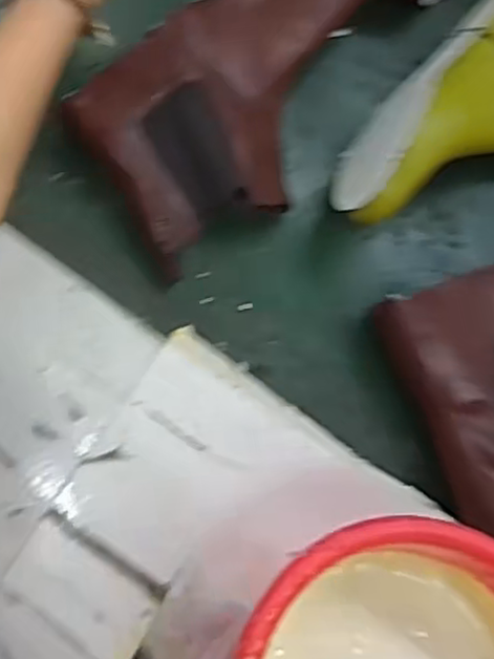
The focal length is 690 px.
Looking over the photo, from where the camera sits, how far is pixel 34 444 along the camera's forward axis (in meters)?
0.43

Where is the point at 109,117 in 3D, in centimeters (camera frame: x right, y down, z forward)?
(-10.1, -15.7, 48.9)

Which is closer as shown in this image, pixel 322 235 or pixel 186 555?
pixel 186 555

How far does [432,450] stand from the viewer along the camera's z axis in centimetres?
50.5

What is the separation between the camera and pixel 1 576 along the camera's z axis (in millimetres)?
411

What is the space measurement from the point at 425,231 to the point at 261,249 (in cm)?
13.1

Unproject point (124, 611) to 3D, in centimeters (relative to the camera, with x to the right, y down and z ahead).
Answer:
(-7.3, 15.5, 42.7)

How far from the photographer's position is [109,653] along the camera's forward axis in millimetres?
422

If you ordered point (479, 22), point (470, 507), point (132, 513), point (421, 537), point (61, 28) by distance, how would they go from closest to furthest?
point (61, 28) → point (421, 537) → point (132, 513) → point (470, 507) → point (479, 22)

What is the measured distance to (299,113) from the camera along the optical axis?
0.58m

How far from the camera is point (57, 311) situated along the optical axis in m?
0.45

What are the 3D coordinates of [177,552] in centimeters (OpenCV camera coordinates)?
(-4.3, 12.6, 43.7)

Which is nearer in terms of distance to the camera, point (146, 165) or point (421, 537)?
point (421, 537)

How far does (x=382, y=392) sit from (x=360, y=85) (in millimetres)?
259

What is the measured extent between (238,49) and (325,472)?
305 mm

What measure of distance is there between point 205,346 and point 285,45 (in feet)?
0.83

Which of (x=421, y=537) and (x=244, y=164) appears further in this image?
(x=244, y=164)

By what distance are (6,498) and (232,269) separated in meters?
0.22

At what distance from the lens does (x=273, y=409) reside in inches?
18.57

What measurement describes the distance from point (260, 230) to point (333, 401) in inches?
5.16

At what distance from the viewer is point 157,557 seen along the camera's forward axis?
43.5 centimetres

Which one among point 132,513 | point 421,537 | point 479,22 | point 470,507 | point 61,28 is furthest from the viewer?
point 479,22

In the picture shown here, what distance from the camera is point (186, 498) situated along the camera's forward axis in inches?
17.45
